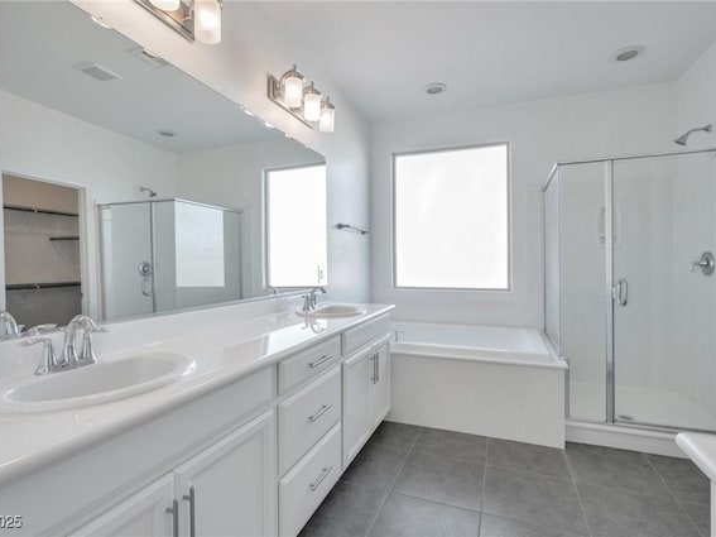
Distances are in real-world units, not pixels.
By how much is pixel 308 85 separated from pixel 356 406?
2091mm

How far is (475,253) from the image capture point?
353 cm

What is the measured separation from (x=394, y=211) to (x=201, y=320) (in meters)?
2.53

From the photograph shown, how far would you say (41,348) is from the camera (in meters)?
1.02

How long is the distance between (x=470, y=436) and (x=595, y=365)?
126cm

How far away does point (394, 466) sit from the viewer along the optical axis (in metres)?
2.05

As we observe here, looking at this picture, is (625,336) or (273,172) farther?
(625,336)

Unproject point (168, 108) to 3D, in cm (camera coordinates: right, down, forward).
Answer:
(-79, -67, 149)

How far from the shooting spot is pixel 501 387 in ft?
7.82

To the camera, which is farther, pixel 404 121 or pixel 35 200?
pixel 404 121

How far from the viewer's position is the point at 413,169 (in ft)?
12.2

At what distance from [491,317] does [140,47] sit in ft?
10.4

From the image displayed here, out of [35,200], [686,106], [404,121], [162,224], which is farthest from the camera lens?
[404,121]

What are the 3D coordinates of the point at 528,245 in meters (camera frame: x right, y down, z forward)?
(1.54, -0.21, 3.29)

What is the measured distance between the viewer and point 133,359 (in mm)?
1110

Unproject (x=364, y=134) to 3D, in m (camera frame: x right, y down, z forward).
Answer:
(0.06, -1.33, 3.59)

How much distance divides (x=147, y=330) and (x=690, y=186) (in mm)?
3548

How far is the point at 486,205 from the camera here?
348 centimetres

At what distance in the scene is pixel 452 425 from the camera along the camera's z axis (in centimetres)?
250

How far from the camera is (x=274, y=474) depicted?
48.1 inches

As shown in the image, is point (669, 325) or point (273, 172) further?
point (669, 325)

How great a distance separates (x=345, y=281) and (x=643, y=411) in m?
2.30

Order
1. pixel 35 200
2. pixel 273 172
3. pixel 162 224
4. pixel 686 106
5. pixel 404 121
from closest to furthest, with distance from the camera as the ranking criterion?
1. pixel 35 200
2. pixel 162 224
3. pixel 273 172
4. pixel 686 106
5. pixel 404 121
